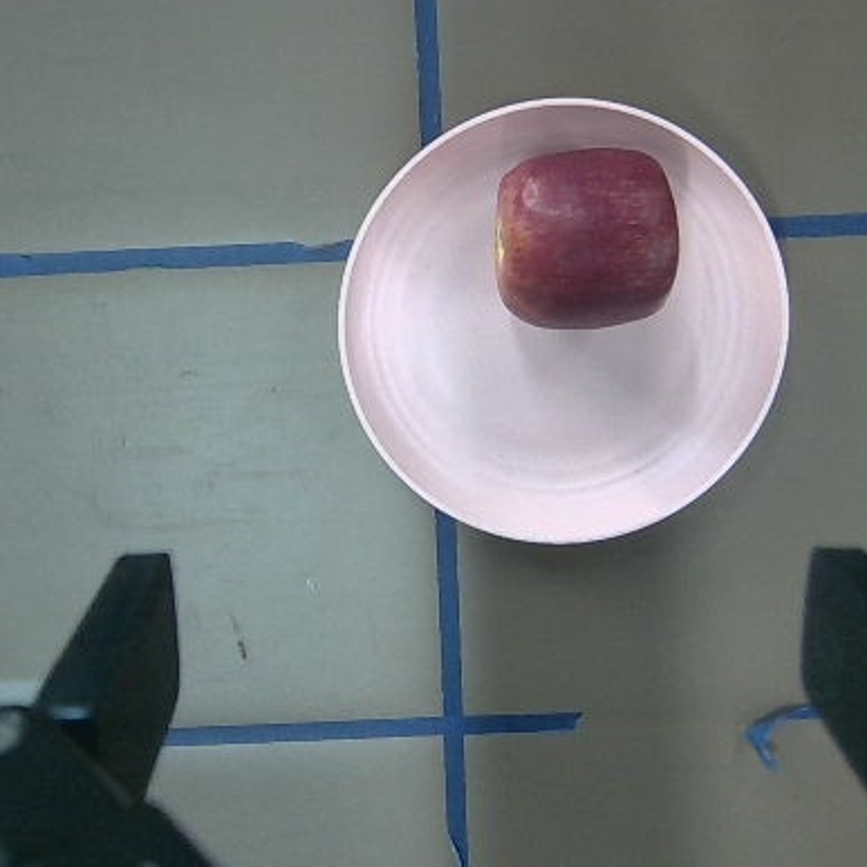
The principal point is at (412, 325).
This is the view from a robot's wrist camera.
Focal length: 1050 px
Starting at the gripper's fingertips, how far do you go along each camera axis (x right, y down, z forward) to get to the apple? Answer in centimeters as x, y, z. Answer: (5.3, -7.5, 23.5)
